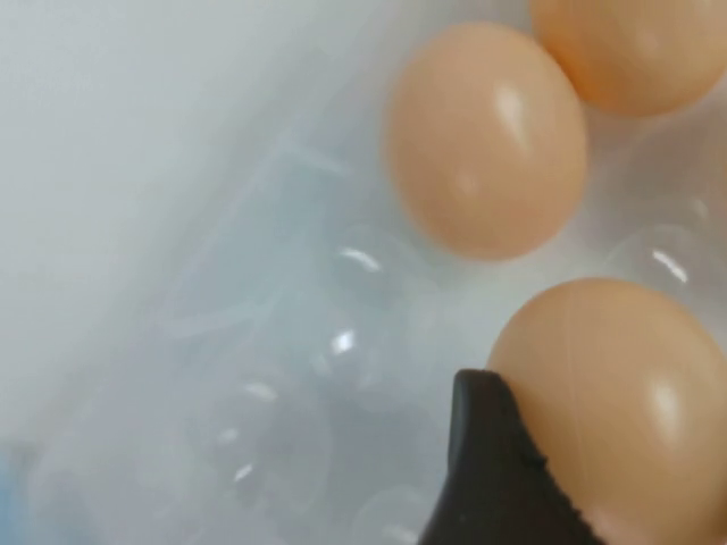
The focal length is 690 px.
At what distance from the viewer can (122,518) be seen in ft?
0.779

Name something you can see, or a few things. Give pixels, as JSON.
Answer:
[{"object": "dimpled cells", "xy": [284, 341]}]

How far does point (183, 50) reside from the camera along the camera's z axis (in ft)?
0.704

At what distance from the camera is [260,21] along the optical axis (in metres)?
0.208

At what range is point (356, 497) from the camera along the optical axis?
0.695ft

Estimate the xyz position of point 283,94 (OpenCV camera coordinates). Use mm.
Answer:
(-25, -55, 206)

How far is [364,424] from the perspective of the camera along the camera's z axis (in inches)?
8.19

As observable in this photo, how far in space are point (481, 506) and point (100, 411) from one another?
0.194 m

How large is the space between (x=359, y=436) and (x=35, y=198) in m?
0.134

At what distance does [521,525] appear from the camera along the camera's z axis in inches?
2.64

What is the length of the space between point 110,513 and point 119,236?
3.75 inches

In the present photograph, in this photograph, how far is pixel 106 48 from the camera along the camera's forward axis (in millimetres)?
223

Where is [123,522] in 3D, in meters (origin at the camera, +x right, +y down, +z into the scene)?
(-0.083, 0.083, 0.238)

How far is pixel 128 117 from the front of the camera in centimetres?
22.1

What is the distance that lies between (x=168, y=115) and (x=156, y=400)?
9.2cm
